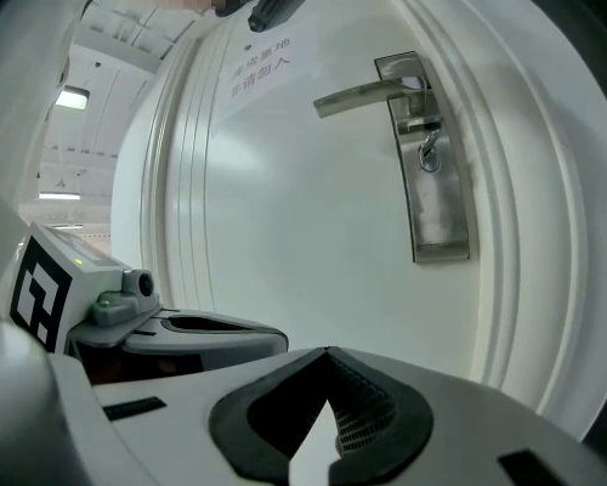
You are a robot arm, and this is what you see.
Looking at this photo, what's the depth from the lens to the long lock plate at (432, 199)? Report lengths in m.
The camera is 0.188 m from the long lock plate at (432, 199).

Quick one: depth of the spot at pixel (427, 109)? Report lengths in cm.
I'd say 18.2 cm.

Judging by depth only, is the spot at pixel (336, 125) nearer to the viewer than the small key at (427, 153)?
no

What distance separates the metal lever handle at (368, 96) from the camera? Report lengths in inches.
It's 6.8 in away.

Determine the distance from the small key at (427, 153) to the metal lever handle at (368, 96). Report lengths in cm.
Around 9.9 cm.

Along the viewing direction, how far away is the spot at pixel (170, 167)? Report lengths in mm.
The depth is 600 mm.

